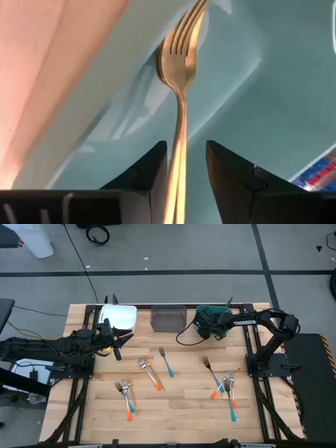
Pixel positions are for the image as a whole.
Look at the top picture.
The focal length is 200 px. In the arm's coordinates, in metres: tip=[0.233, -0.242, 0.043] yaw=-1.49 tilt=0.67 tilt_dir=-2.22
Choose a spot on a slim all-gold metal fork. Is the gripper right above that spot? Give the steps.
Slim all-gold metal fork: at (181, 87)
Where the gripper would land: (178, 133)
Gap right in the picture ≈ 0.008 m
Gap up in the picture ≈ 0.022 m
Picture right, in the arm's axes = (cos(yaw), sin(yaw)) = (cos(-1.49), sin(-1.49)) = (0.081, -0.997)
Picture up, in the arm's axes = (-sin(yaw), cos(yaw)) = (0.997, 0.081)
Move = gap right × picture right + gap up × picture up = 0.008 × (0.081, -0.997) + 0.022 × (0.997, 0.081) = (0.023, -0.006) m
Target = tip + move = (0.233, -0.242) + (0.023, -0.006) = (0.256, -0.248) m
Distance to move = √(0.023² + (-0.006)²) = 0.024 m
Lined up (within 0.02 m)? 0.024 ≥ 0.02, so no
